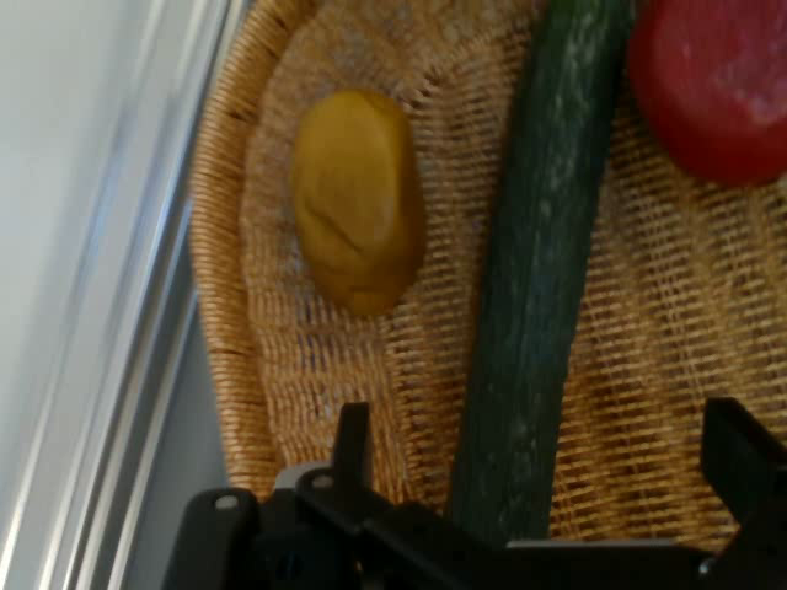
Question: What's the physical length of the brown potato at (x=358, y=198)? (in m) Tell me briefly.
Answer: It's about 0.091 metres long.

Question: Can I get the width of the brown potato at (x=358, y=198)? (in m) Tell me briefly.
Answer: Approximately 0.051 metres.

Question: depth of the cucumber at (x=541, y=272)
(in m) Tell me briefly.
Answer: The cucumber at (x=541, y=272) sits about 0.269 metres away.

Question: From the camera, how far is the brown potato at (x=358, y=198)? (in m) Tell me briefly.
Answer: Somewhere near 0.285 metres.

Question: Length of the straight line joining the brown potato at (x=358, y=198) and the cucumber at (x=541, y=272)? (in m) Tell me briefly.
Answer: Just about 0.075 metres.

